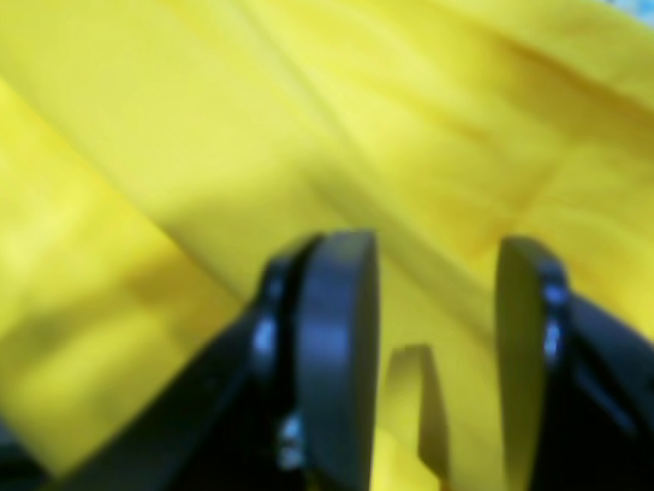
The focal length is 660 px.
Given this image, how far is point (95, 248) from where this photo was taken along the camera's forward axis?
0.664 feet

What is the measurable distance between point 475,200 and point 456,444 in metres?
0.074

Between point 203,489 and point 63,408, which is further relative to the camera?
point 63,408

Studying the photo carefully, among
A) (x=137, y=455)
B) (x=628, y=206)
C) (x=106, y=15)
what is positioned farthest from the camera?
(x=106, y=15)

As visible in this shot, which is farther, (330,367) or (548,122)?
(548,122)

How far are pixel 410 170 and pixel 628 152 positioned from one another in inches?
2.53

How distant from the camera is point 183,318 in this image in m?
0.191

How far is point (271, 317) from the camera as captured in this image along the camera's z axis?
9.3cm

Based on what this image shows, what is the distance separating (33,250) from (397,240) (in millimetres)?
106

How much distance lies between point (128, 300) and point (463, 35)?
0.127 metres

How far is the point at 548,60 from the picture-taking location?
7.76 inches

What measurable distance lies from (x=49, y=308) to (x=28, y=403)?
27 millimetres

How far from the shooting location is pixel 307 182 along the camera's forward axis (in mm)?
189

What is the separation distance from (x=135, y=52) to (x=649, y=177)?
0.154 meters

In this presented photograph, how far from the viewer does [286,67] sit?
21.6cm

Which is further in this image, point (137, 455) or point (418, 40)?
point (418, 40)

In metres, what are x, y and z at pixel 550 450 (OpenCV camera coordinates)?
(0.032, 0.029, 0.087)

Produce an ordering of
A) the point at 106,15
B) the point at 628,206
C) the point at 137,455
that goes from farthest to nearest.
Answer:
the point at 106,15, the point at 628,206, the point at 137,455

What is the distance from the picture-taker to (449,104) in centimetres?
20.6

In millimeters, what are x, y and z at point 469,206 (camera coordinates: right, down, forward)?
(43, -12, 196)

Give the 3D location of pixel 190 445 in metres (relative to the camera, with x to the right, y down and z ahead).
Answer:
(-0.015, 0.022, 0.073)

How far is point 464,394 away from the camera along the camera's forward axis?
16.5 centimetres

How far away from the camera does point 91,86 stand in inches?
8.25
